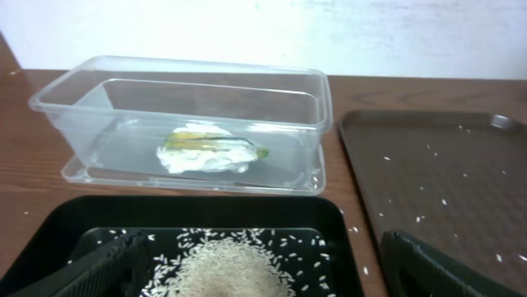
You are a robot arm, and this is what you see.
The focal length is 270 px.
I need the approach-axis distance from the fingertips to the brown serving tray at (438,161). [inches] About 9.9 in.
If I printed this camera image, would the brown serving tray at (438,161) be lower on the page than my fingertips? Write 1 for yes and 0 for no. 0.
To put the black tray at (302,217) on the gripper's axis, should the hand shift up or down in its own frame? You'd move down.
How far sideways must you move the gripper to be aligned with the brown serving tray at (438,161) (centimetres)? 23.8 cm to the right or so.
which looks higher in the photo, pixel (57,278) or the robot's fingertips In the photo, the robot's fingertips appear higher than pixel (57,278).
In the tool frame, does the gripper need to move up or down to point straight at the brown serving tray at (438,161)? You'd move down.
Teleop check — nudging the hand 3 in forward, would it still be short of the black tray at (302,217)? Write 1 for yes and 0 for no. 1
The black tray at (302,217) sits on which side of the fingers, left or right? Right, as far as I can tell.
